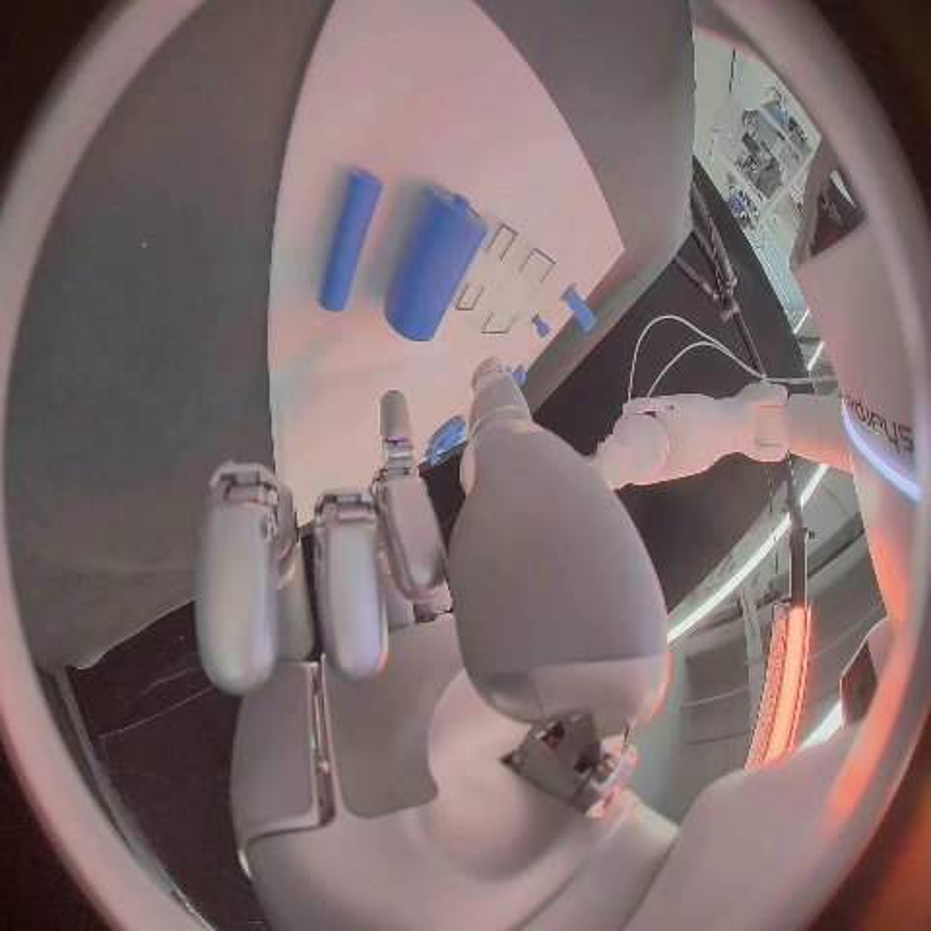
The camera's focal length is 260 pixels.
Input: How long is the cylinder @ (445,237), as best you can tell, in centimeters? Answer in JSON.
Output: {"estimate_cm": 6.3}
